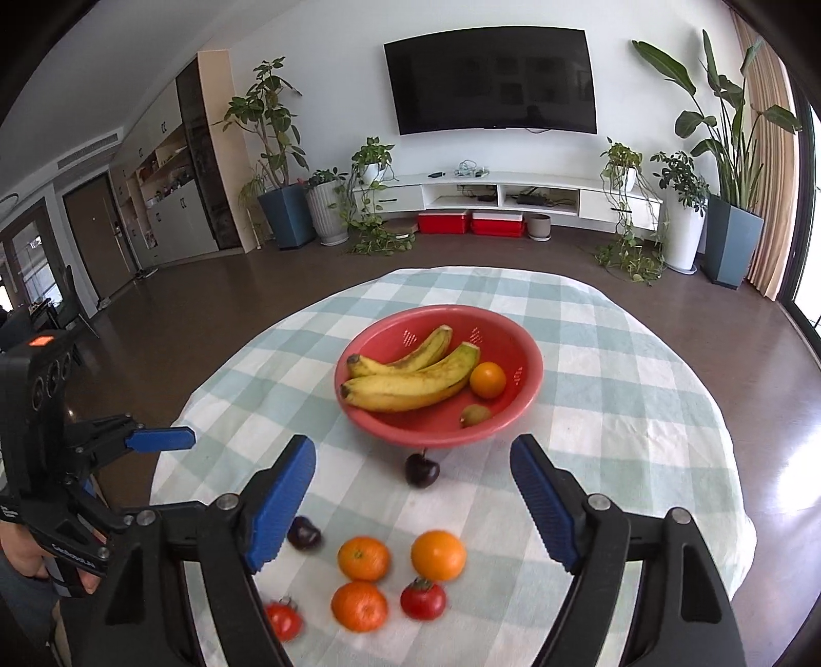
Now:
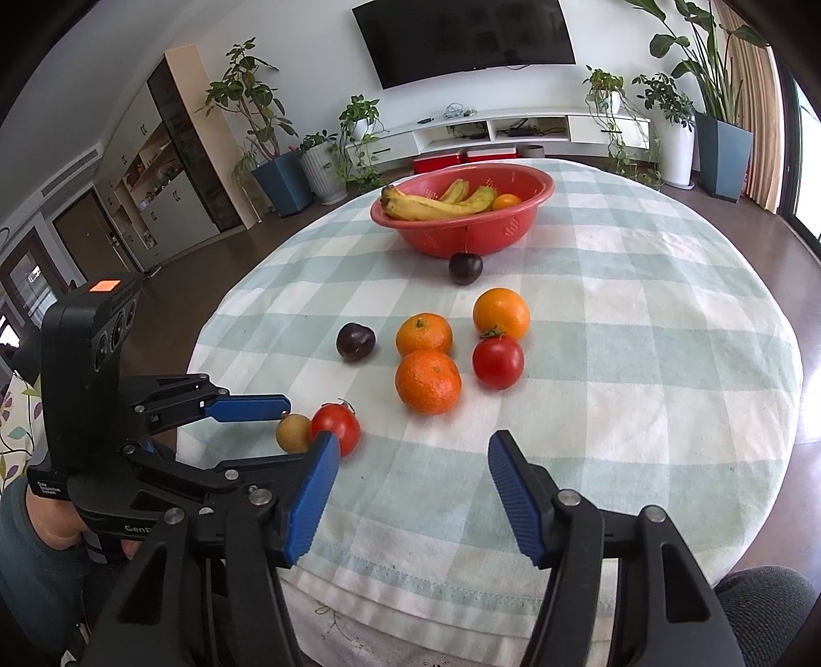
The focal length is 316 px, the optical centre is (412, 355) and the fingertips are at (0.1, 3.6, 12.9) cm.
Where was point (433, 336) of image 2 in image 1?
[369, 568]
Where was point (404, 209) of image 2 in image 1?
[365, 400]
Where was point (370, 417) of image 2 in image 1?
[310, 609]
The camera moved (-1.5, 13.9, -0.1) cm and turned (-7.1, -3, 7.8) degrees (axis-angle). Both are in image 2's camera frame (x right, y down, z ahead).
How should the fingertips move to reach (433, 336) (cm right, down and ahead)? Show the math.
Match in image 1: (369, 568)
Lens distortion: too large to triangulate
Depth ≈ 20.1 cm
Right of the camera = (x - centre x) * depth / focal length = (433 - 412) * 20.1 / 316 = 1.3 cm
Down from the camera = (y - centre y) * depth / focal length = (336 - 355) * 20.1 / 316 = -1.2 cm
From the fingertips = (right, down, depth) - fingertips = (1.3, -1.2, 20.1) - (0.1, 3.6, 12.9) = (1.2, -4.8, 7.2) cm
Would closing now pinch that exact spot? no
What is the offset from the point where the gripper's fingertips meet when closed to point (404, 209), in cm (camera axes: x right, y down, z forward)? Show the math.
Match in image 1: (365, 400)
Lens distortion: too large to triangulate
Depth ≈ 25.7 cm
Right of the camera ≈ -0.7 cm
Down from the camera ≈ -13.0 cm
From the fingertips = (right, down, depth) - fingertips = (-0.7, -13.0, 25.7) - (0.1, 3.6, 12.9) = (-0.8, -16.6, 12.8) cm
Would closing now pinch that exact spot? no
